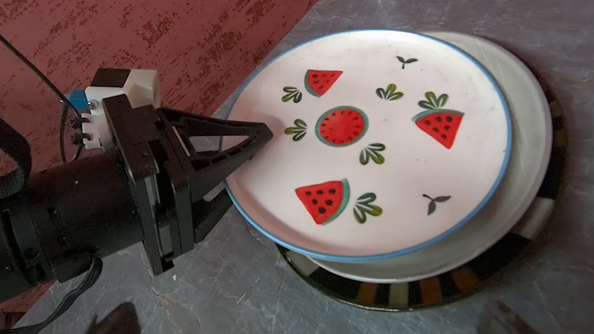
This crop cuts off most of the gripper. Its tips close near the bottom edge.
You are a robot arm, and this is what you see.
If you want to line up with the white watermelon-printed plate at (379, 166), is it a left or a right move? Right, I think.
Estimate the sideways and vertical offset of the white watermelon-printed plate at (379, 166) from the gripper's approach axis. Go 52 mm right and 42 mm down.
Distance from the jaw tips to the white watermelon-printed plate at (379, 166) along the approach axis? About 144 mm along the axis.
